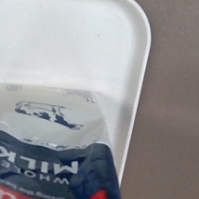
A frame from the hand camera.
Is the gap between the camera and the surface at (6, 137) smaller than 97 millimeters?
nope

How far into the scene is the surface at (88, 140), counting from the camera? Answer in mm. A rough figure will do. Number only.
177

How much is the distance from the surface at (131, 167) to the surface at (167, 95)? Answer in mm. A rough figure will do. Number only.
65

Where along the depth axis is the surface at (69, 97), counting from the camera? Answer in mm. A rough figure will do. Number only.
245

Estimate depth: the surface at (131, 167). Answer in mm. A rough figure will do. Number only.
303

